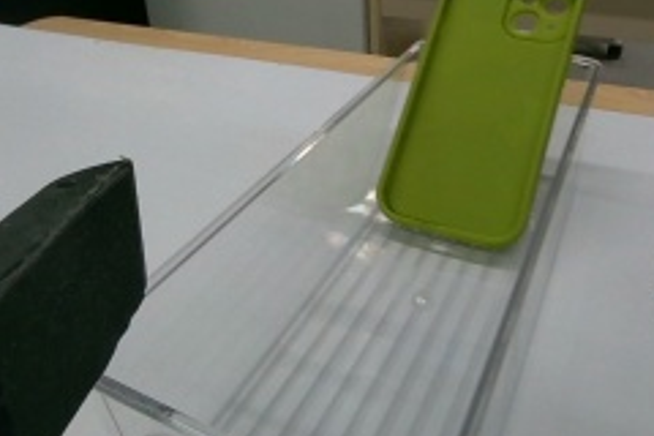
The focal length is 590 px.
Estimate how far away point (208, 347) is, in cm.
20.1
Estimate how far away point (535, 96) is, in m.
0.30
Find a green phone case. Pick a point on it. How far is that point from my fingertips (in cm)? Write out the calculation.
Where the fingertips would meet: at (399, 181), depth ≈ 11.2 cm
Green phone case: at (480, 104), depth ≈ 31.1 cm
Ahead = object depth - fingertip depth = 31.1 - 11.2 = 19.9 cm
Right of the fingertips ≈ 5.9 cm
Down from the fingertips ≈ -2.8 cm
Distance = √(ahead² + right² + down²) = √(19.9² + 5.9² + (-2.8)²) = 20.9 cm
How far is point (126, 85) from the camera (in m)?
0.49
